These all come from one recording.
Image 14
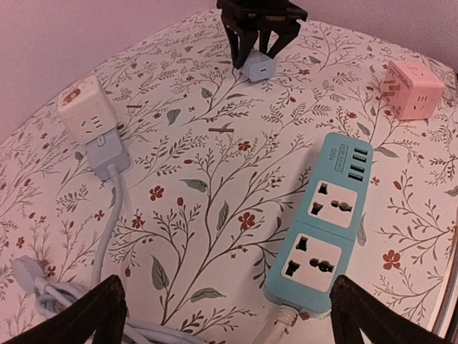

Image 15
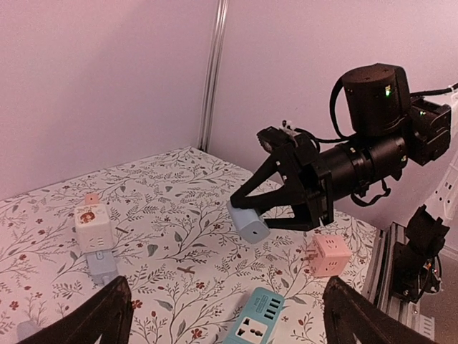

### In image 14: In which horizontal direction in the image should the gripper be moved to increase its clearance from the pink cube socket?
left

